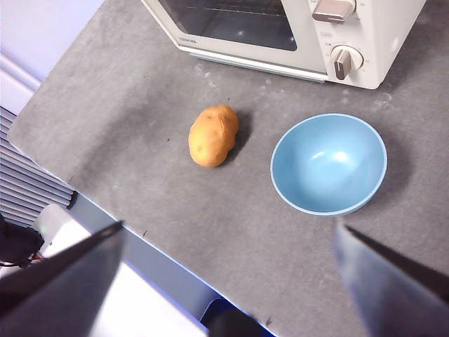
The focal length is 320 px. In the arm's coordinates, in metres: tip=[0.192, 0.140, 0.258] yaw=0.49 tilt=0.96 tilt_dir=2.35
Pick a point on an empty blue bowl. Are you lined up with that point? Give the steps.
Empty blue bowl: at (329, 163)
Where the gripper would land, going straight down: (317, 306)
Offset right in the picture ≈ 0.038 m
Offset up in the picture ≈ 0.160 m
Picture right, in the arm's axes = (cos(yaw), sin(yaw)) = (cos(0.49), sin(0.49)) = (0.882, 0.471)
Picture up, in the arm's axes = (-sin(yaw), cos(yaw)) = (-0.471, 0.882)
Move = offset right × picture right + offset up × picture up = 0.038 × (0.882, 0.471) + 0.160 × (-0.471, 0.882) = (-0.042, 0.159) m
New position = tip + move = (0.192, 0.140) + (-0.042, 0.159) = (0.150, 0.299) m
Length of the move = √((-0.042)² + 0.159²) = 0.164 m
Lined up (within 0.02 m)? 0.164 ≥ 0.02, so no
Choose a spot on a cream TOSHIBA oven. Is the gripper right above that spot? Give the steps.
Cream TOSHIBA oven: at (302, 31)
Where the gripper would land, going straight down: (317, 306)
Offset right in the picture ≈ 0.036 m (measured in the arm's xy plane; from this camera angle, the point appears left of the landing spot)
Offset up in the picture ≈ 0.276 m
Picture right, in the arm's axes = (cos(yaw), sin(yaw)) = (cos(0.49), sin(0.49)) = (0.882, 0.471)
Picture up, in the arm's axes = (-sin(yaw), cos(yaw)) = (-0.471, 0.882)
Move = offset right × picture right + offset up × picture up = 0.036 × (0.882, 0.471) + 0.276 × (-0.471, 0.882) = (-0.098, 0.260) m
New position = tip + move = (0.192, 0.140) + (-0.098, 0.260) = (0.094, 0.400) m
Length of the move = √((-0.098)² + 0.260²) = 0.278 m
Lined up (within 0.02 m)? 0.278 ≥ 0.02, so no
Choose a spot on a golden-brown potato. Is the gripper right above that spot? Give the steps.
Golden-brown potato: at (214, 135)
Where the gripper would land, going straight down: (317, 306)
Offset right in the picture ≈ -0.101 m
Offset up in the picture ≈ 0.212 m
Picture right, in the arm's axes = (cos(yaw), sin(yaw)) = (cos(0.49), sin(0.49)) = (0.882, 0.471)
Picture up, in the arm's axes = (-sin(yaw), cos(yaw)) = (-0.471, 0.882)
Move = offset right × picture right + offset up × picture up = -0.101 × (0.882, 0.471) + 0.212 × (-0.471, 0.882) = (-0.189, 0.139) m
New position = tip + move = (0.192, 0.140) + (-0.189, 0.139) = (0.003, 0.279) m
Length of the move = √((-0.189)² + 0.139²) = 0.235 m
Lined up (within 0.02 m)? 0.235 ≥ 0.02, so no
